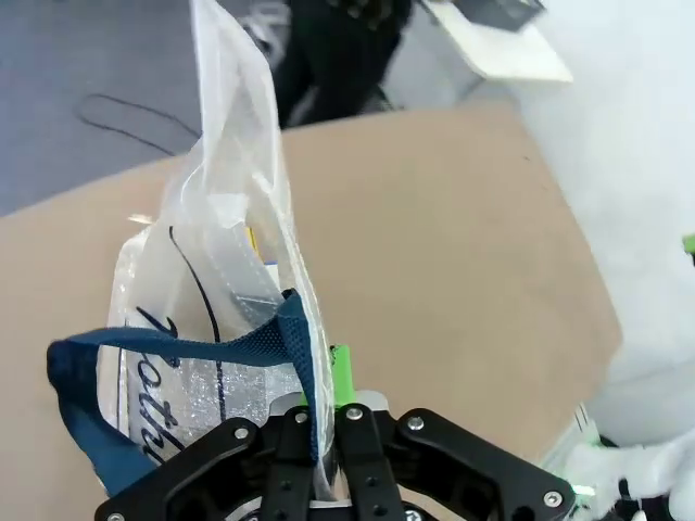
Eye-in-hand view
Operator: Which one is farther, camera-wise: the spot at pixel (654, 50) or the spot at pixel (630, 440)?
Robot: The spot at pixel (630, 440) is further.
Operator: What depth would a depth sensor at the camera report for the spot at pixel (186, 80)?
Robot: 148.0 centimetres from the camera.
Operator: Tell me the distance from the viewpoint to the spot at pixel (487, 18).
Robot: The camera is 86.8 centimetres from the spot at pixel (487, 18).
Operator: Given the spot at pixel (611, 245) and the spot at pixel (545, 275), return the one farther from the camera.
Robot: The spot at pixel (611, 245) is farther.
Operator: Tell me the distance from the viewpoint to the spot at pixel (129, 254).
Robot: Close to 36.8 centimetres.
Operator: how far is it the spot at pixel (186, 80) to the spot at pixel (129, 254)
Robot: About 144.4 centimetres, straight-line.
